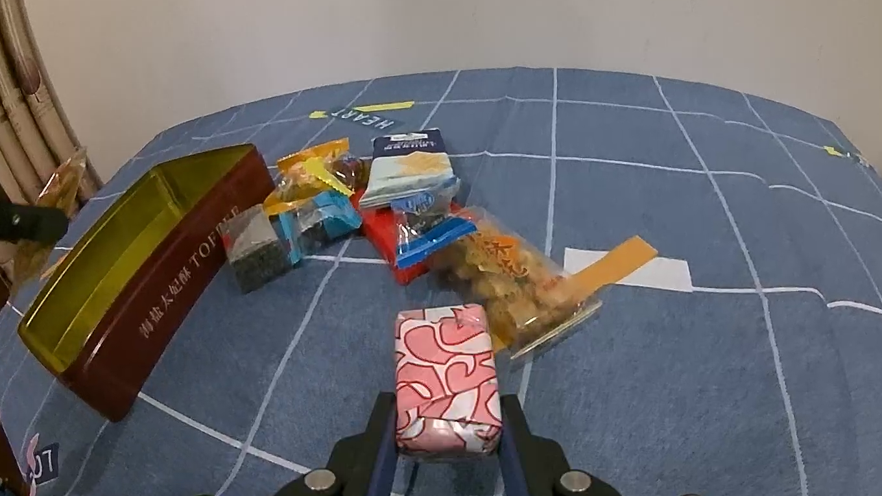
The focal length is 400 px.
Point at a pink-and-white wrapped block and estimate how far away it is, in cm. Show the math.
Location: (443, 369)
Endpoints: (395, 381), (496, 379)
Apparent size = √((496 - 395)² + (381 - 379)²) = 101 px
True size ≈ 3.0 cm
Depth = focal length · true size / apparent size = 400 · 3.0 / 101 = 11.9 cm
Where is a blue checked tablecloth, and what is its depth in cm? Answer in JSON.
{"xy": [713, 369], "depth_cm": 15.2}
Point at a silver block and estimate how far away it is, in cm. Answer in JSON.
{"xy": [255, 246], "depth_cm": 22.6}
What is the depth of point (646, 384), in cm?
15.5
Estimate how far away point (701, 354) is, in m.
0.158
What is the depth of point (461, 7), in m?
0.404
